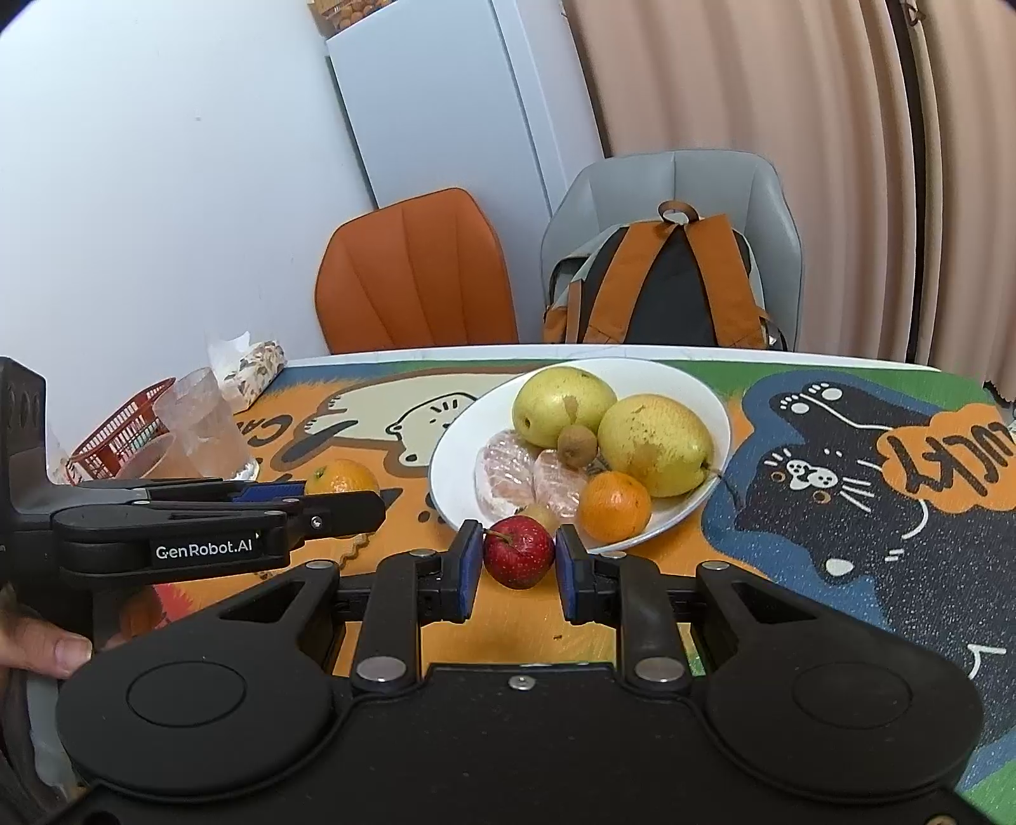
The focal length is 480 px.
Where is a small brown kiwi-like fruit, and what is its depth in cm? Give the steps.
Location: (576, 445)
Edge pixels: (560, 431), (591, 462)
Apparent size = √((591 − 560)² + (462 − 431)²) = 44 px
Actual size ≈ 2.9 cm
Depth = focal length × actual size / apparent size = 480 × 2.9 / 44 = 31.6 cm
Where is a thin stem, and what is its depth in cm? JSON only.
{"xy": [506, 539], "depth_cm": 13.6}
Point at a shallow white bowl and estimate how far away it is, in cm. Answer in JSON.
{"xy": [699, 394], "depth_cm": 32.6}
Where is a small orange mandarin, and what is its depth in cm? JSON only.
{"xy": [614, 506], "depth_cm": 25.1}
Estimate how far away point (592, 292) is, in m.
0.72
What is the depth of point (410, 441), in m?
0.44
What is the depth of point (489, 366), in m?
0.53
